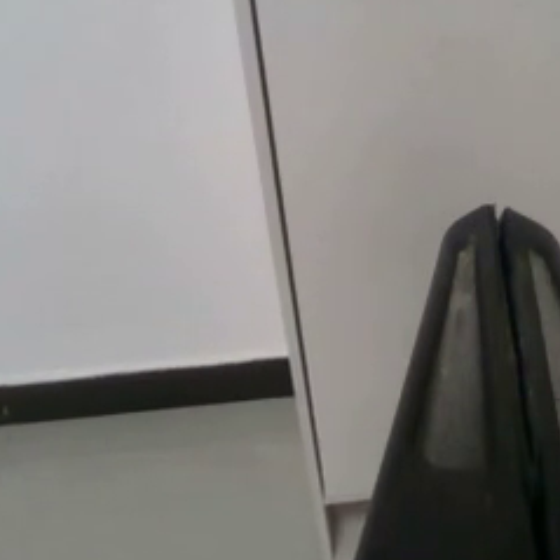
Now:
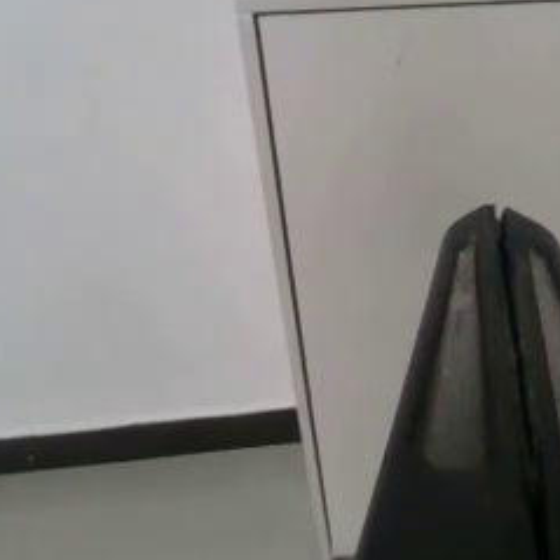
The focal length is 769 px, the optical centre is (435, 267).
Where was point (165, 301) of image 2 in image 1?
[145, 234]
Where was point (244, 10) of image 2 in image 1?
out of view
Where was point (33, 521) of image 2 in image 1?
[7, 477]
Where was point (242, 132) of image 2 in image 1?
[226, 38]
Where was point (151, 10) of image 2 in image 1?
out of view
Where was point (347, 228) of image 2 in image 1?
[338, 95]
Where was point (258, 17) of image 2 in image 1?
out of view
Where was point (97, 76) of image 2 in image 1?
out of view
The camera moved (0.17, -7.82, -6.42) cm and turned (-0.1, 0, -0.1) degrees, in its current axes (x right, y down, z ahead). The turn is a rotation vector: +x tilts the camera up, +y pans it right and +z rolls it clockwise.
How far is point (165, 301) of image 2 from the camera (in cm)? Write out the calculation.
Match in image 1: (145, 234)
Lens distortion: small
Corrected for the turn = (145, 234) rotated by (0.1, 0, 0.1) degrees = (145, 232)
Disparity in y = 232 − 301 = -69 px
Pixels from centre = 232 − 267 = -35 px
Depth = (focal length × move down − pixels from centre × move ahead) ÷ disparity = (769 × (-7.82) − (-35) × (-6.42)) ÷ (-69) = (-6013.58 − 224.7) ÷ (-69) = -6238.28 ÷ (-69) = 90.4 cm
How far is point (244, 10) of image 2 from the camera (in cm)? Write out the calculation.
Match in image 1: out of view, so can't triangulate
Depth by eye ≈ 42.0 cm
